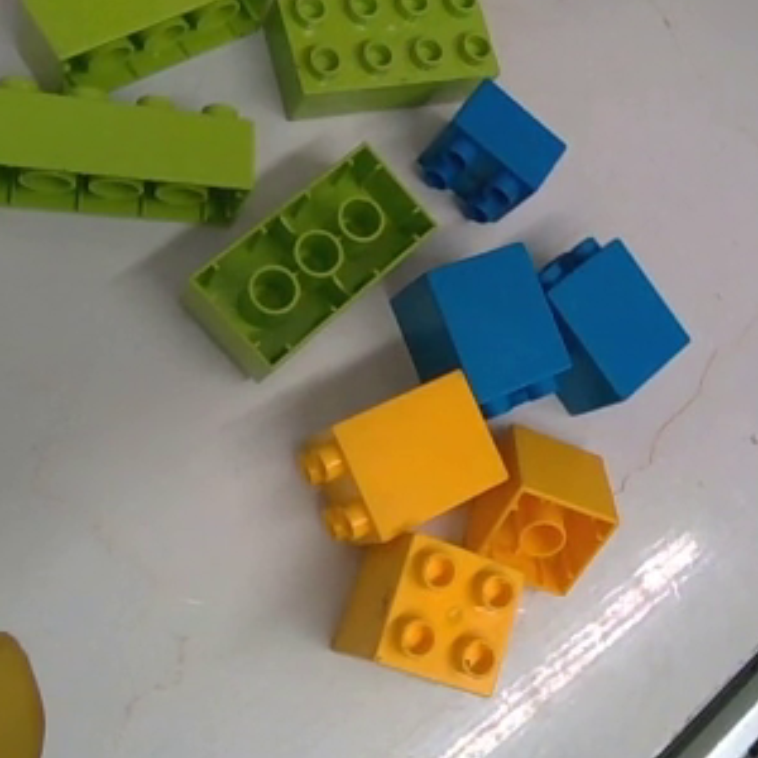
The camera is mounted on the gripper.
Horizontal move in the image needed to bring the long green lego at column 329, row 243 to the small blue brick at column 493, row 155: right.
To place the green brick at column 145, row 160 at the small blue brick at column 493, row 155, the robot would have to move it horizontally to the right in the image.
